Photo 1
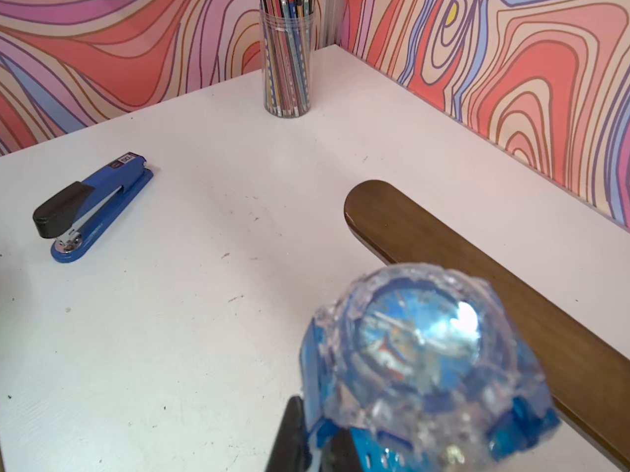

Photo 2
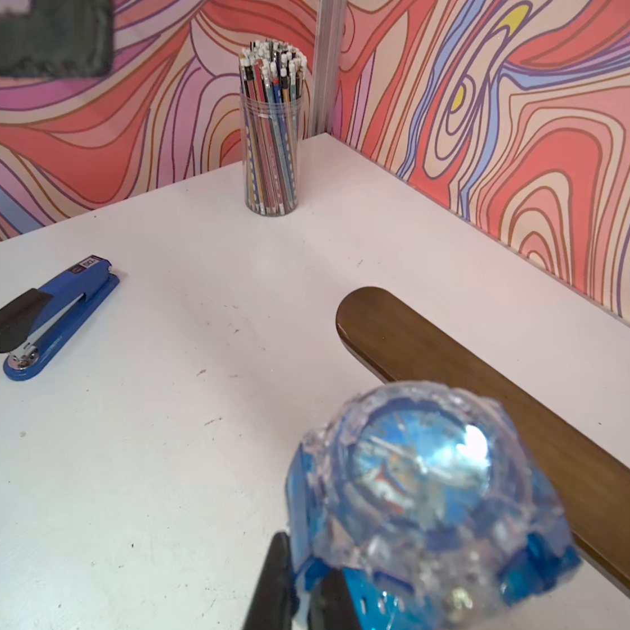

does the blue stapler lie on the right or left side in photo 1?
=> Left.
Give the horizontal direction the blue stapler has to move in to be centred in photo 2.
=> Right.
